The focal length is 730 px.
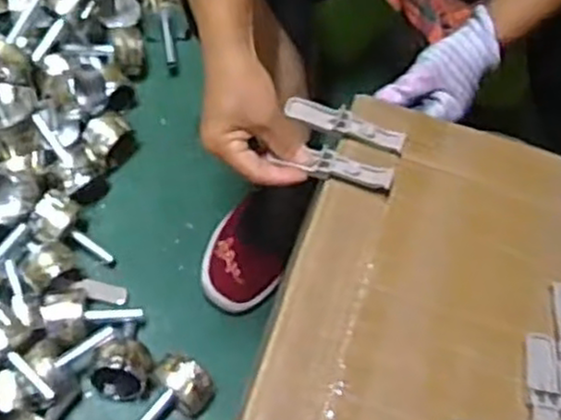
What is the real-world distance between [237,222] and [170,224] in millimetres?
92

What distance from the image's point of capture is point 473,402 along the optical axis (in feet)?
1.771

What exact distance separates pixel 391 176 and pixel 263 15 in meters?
0.220

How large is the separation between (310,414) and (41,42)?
620 mm

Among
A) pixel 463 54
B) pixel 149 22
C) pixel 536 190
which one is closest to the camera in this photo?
pixel 536 190

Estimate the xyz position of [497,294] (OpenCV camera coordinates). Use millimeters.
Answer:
(164, 65, 586)

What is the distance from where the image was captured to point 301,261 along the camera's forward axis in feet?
1.872

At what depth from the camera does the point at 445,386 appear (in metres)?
0.545

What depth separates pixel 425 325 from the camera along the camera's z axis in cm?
56.8

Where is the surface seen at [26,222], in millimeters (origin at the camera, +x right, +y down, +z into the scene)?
(-288, 14, 801)

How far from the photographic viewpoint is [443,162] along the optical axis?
62.5cm

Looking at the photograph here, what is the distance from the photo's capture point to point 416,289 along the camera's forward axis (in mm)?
580

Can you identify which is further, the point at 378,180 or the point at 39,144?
the point at 39,144

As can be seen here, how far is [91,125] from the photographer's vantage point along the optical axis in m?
0.886

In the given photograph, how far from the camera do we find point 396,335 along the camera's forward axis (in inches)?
21.97

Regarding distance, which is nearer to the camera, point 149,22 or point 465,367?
point 465,367

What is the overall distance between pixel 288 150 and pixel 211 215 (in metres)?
0.334

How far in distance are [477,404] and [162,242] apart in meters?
0.460

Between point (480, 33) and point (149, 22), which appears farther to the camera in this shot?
point (149, 22)

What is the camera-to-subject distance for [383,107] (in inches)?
25.64

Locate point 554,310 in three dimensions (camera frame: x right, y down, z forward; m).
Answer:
(0.200, 0.075, 0.573)

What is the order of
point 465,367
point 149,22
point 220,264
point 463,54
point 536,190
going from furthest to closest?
1. point 149,22
2. point 220,264
3. point 463,54
4. point 536,190
5. point 465,367

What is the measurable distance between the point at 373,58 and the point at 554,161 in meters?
0.438
